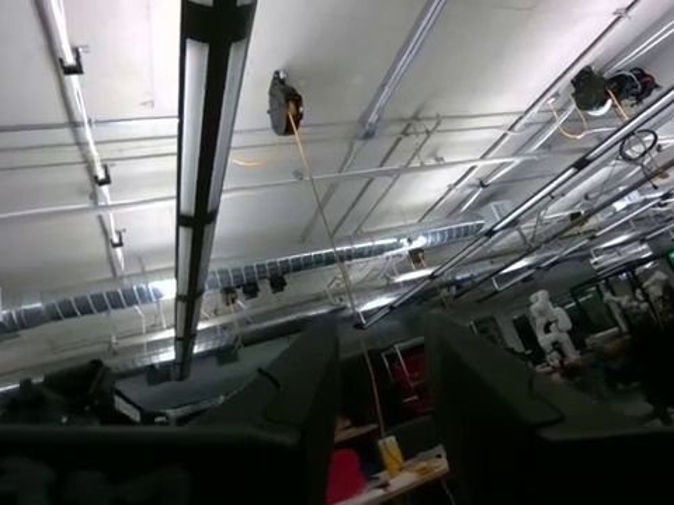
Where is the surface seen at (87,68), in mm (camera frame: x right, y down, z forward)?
(-1258, -931, 2280)

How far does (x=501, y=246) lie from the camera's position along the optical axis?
5.787 metres

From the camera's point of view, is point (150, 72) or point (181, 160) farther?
point (150, 72)

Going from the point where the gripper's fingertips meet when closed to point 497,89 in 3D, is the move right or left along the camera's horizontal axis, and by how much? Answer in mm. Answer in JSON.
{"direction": "right", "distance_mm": 1238}

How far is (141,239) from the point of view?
3.900 meters

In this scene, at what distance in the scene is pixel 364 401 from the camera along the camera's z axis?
507.0 cm

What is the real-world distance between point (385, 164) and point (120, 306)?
274.1 cm

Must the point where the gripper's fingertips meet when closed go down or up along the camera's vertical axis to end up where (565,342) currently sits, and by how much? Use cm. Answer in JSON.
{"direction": "down", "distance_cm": 69.8}

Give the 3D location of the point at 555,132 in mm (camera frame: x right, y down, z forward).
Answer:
(2086, -1147, 4334)

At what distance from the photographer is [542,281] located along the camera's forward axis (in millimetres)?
5725

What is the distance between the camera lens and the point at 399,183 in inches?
174.99

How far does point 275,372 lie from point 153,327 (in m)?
5.276

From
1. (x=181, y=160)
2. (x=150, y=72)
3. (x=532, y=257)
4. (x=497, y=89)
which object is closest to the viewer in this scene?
(x=181, y=160)

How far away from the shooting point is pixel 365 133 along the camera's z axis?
354.0 centimetres

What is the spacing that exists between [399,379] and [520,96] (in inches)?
125.82

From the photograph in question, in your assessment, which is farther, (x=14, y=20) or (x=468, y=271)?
(x=468, y=271)

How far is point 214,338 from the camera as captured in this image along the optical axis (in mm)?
5123

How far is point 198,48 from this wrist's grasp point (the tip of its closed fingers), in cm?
147.1

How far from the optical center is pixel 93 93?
95.55 inches

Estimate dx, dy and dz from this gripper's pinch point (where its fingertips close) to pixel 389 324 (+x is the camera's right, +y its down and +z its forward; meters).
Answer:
(0.635, 0.868, 5.475)

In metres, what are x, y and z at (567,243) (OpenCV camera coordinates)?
(2.902, -0.114, 5.699)

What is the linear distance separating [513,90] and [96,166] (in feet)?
10.179

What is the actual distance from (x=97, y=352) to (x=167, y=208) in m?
2.102

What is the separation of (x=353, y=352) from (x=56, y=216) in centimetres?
341.8

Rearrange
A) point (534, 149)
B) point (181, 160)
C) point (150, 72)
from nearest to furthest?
point (181, 160) < point (150, 72) < point (534, 149)

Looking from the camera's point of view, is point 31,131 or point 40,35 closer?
point 40,35

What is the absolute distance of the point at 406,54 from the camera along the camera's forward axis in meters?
2.864
